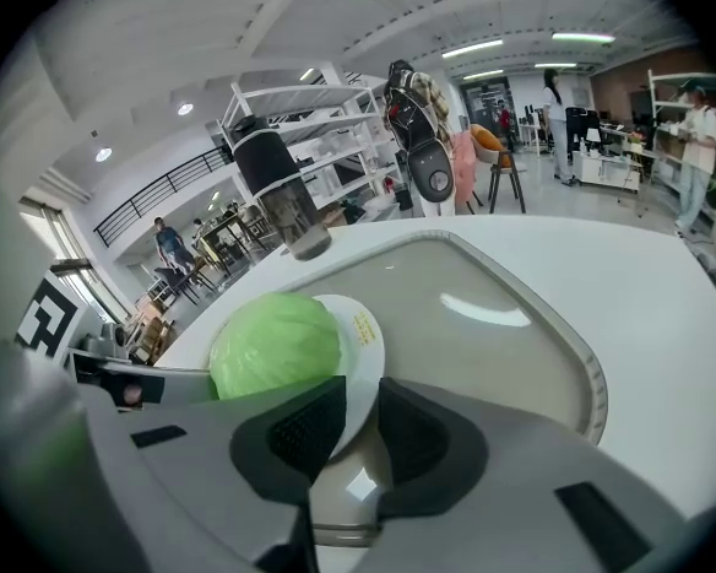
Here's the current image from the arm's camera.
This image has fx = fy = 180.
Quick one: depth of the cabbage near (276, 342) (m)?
0.113m.

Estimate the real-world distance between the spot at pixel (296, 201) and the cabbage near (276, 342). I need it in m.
0.242m.

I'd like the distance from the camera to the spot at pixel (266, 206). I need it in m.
0.275m.

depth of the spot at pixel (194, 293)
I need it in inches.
98.5in.

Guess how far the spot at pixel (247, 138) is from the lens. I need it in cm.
20.5cm.

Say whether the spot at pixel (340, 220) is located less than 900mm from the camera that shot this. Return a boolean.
False

